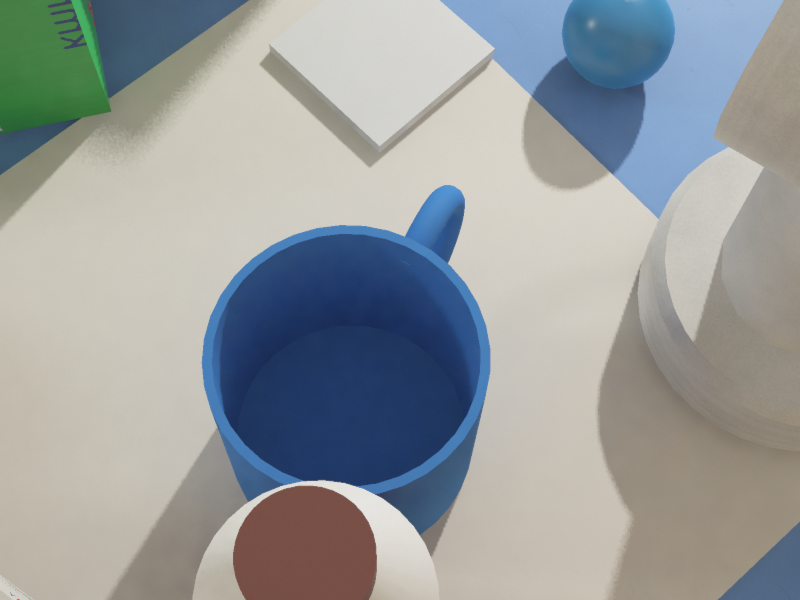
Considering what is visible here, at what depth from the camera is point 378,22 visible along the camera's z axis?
0.542 m

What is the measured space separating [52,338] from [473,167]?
0.556 feet

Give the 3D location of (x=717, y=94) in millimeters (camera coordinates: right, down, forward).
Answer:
(125, -81, 541)

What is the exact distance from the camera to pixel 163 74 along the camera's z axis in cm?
53.8

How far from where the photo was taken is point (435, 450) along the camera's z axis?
478 millimetres

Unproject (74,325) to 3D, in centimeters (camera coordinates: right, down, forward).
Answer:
(-11.8, 0.9, 49.8)

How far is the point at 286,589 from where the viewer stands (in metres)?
0.283

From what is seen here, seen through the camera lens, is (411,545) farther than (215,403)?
No

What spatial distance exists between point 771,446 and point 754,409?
3.0cm

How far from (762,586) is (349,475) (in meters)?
0.146

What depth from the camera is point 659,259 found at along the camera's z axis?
1.558 feet

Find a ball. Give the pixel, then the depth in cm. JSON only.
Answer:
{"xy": [618, 40], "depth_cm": 50.6}

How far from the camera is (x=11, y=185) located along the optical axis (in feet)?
1.703

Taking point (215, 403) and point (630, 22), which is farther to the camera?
point (630, 22)

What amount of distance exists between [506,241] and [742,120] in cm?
17.1

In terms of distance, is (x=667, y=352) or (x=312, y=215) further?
(x=312, y=215)

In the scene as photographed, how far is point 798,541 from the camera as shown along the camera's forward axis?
47.4 cm

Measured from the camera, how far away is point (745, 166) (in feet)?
1.598
